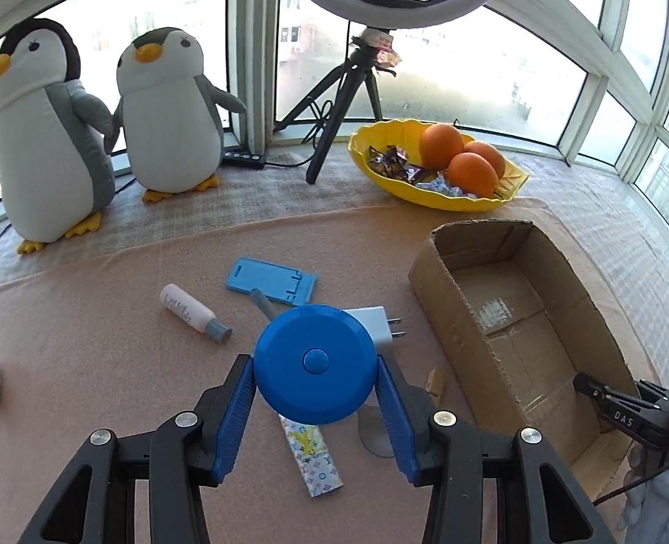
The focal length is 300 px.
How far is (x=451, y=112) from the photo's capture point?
516mm

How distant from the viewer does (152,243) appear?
0.28m

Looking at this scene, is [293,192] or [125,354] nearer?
[125,354]

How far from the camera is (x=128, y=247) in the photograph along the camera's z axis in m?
0.27

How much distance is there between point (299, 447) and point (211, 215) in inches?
10.13

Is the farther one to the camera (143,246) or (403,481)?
(143,246)

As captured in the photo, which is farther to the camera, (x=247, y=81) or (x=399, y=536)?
(x=247, y=81)

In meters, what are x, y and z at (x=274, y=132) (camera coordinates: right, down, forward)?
(-0.091, -0.217, 0.427)

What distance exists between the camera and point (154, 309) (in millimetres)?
231

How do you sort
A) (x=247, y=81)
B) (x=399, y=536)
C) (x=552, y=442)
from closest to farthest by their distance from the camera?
(x=399, y=536) → (x=552, y=442) → (x=247, y=81)

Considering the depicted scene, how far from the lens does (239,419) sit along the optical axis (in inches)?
3.39

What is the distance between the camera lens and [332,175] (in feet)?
1.29

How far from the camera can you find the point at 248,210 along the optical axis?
32.9cm

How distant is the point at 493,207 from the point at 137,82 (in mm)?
435

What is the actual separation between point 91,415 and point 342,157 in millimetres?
444

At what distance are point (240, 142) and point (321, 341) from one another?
0.39 metres

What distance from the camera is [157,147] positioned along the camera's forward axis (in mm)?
275

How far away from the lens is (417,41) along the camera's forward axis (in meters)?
0.38

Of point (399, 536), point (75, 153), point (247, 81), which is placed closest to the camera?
point (399, 536)

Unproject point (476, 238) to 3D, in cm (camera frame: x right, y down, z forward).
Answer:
(14.2, -3.4, 27.7)

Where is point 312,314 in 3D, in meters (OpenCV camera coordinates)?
(-0.008, 0.016, 0.115)

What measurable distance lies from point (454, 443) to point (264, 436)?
6.19 inches

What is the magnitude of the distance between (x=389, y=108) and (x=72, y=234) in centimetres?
53.2
